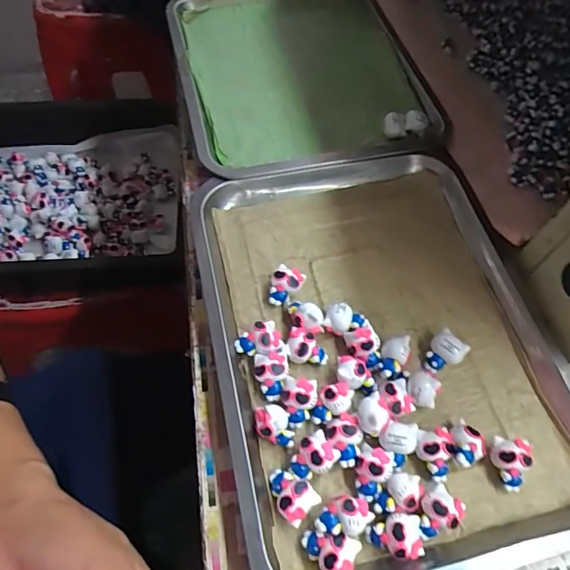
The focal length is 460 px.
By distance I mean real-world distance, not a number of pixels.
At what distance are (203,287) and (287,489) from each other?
17.6 cm

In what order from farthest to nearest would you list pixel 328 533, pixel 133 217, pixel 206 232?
pixel 133 217, pixel 206 232, pixel 328 533

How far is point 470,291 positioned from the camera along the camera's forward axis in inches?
15.63

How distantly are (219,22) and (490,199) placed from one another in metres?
0.42

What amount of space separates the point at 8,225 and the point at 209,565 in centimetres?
60.3

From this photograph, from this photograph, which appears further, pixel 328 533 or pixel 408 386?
pixel 408 386

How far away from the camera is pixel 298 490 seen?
301 millimetres

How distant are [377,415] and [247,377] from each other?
0.10m

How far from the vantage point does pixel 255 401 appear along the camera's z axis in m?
0.35

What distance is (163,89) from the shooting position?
3.689 feet

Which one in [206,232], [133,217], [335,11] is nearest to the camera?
[206,232]

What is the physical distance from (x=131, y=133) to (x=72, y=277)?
0.29 meters

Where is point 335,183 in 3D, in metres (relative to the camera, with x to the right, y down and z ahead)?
(0.049, -0.100, 0.452)

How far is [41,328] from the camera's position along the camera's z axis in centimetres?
66.5

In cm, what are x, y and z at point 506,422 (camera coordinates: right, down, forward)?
(16.7, 10.3, 34.7)

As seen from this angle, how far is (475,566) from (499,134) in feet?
1.29

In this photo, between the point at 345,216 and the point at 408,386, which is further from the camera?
the point at 345,216

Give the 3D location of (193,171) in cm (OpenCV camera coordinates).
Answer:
(-9.0, -11.2, 45.7)

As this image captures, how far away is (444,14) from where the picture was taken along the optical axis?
0.59 m

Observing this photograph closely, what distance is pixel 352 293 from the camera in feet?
1.30

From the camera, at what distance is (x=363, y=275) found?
40.5cm

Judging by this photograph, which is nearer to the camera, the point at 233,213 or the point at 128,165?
the point at 233,213

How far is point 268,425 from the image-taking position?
317 millimetres
